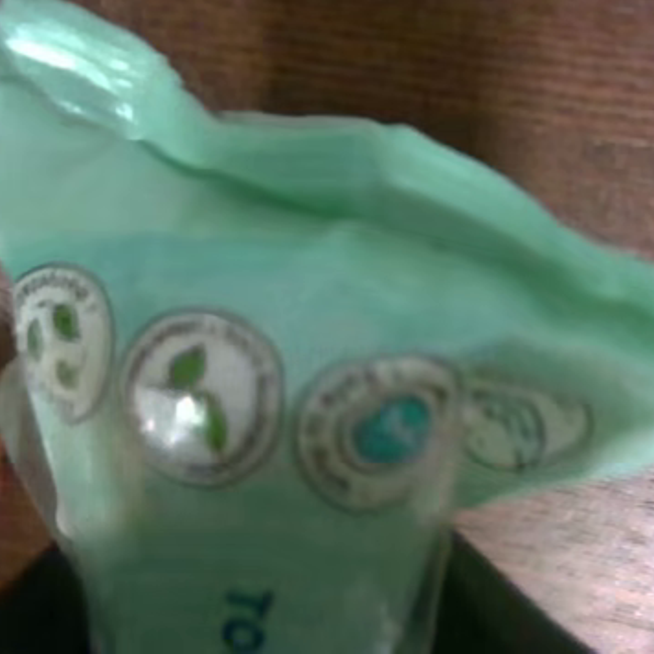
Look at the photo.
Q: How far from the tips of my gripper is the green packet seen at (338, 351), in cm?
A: 4.6 cm
